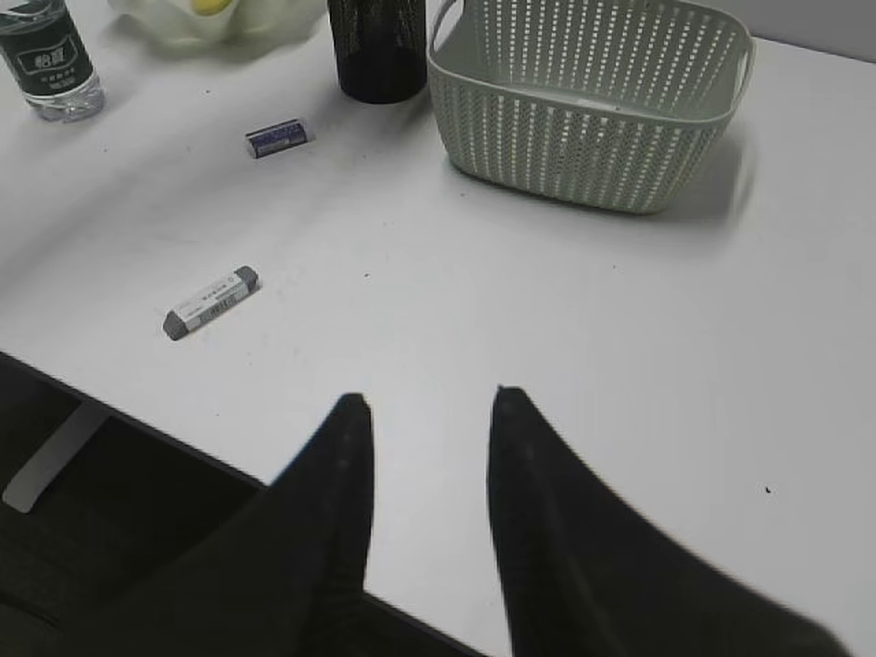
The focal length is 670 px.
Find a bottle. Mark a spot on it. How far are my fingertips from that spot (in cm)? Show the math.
Where the fingertips would meet: at (433, 444), depth ~ 12.1 cm
Bottle: at (41, 44), depth ~ 49.9 cm
Forward = object depth - fingertip depth = 49.9 - 12.1 = 37.8 cm
Right of the fingertips ~ -29.3 cm
Down from the fingertips ~ -21.6 cm
Total distance = sqrt(forward**2 + right**2 + down**2) = sqrt(37.8**2 + (-29.3)**2 + (-21.6)**2) = 52.5 cm
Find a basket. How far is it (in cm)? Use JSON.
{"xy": [524, 101], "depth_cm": 41.6}
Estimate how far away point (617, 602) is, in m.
0.062
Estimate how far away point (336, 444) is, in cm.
9.6
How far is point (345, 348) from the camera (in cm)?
40.6
